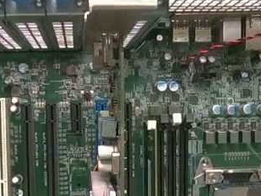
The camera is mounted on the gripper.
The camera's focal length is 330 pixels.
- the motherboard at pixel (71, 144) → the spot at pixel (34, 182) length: 4.4 centimetres.
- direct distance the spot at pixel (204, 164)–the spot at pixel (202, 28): 11.3 centimetres.
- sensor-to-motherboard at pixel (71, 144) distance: 27.4 centimetres.
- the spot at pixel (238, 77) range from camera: 29.7 centimetres.
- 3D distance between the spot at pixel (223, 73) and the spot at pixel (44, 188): 17.9 centimetres.
